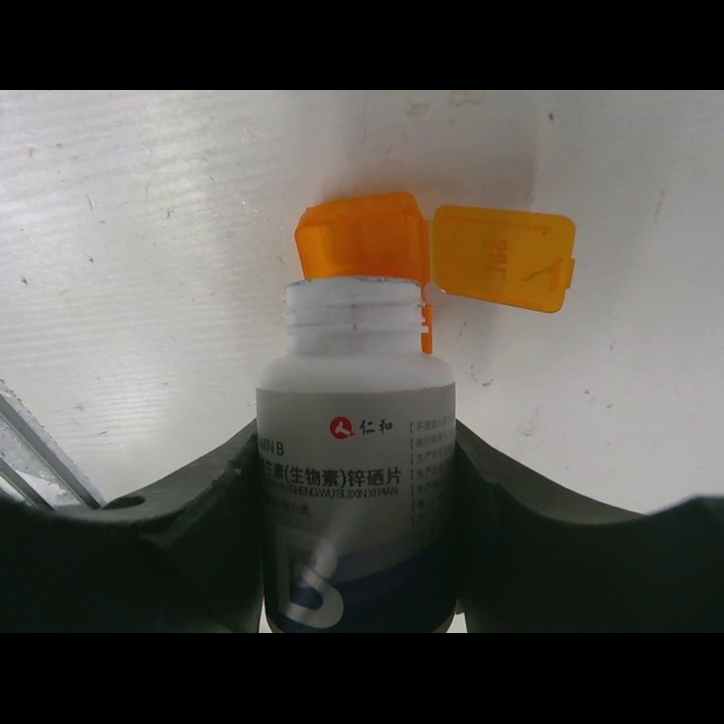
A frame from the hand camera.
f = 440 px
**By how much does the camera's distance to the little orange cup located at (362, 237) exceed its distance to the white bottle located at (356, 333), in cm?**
2.9cm

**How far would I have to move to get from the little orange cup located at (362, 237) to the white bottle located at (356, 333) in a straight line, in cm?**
4.2cm

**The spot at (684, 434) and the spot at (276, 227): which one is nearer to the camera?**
the spot at (276, 227)

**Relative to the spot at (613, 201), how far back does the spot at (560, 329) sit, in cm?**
3.2cm

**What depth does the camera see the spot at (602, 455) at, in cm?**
22.9cm

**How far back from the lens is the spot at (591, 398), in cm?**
20.3cm

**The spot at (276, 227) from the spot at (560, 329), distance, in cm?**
11.8cm

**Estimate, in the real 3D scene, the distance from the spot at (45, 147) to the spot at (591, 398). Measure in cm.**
22.9cm

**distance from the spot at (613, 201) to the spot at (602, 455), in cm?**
13.9cm

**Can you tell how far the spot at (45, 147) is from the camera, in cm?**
13.4cm

